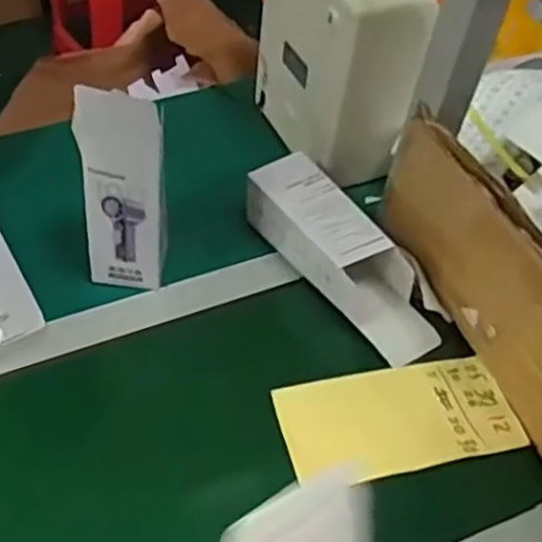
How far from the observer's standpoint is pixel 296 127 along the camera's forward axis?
2.836ft

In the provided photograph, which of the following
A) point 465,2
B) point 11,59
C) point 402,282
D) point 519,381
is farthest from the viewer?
point 11,59

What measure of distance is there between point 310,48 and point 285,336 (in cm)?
31.0

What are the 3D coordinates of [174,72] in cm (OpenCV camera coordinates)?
(-17.5, -35.7, 132.3)

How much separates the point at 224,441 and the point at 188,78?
2.426ft

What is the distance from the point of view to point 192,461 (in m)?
0.801

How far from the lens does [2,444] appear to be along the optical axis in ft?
2.437

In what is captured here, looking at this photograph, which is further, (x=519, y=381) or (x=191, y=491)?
(x=191, y=491)

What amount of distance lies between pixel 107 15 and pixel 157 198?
1.361 metres

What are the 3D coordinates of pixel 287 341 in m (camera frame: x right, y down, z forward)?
(0.017, 0.078, 0.798)

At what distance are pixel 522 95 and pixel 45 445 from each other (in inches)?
25.40

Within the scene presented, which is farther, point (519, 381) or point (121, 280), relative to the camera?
point (121, 280)

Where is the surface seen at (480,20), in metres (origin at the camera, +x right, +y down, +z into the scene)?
(0.168, -0.202, 0.612)

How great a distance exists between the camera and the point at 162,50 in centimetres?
137.0

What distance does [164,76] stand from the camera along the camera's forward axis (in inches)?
52.25

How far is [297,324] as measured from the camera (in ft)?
2.603

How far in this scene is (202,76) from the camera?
4.265 ft

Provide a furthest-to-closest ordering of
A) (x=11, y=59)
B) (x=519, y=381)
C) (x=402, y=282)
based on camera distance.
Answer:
(x=11, y=59) → (x=402, y=282) → (x=519, y=381)

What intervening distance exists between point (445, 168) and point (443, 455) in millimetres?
260

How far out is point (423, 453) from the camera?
2.157ft

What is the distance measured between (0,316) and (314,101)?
404 mm

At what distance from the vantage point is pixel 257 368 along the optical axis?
805 mm

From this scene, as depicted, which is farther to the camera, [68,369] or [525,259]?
[68,369]
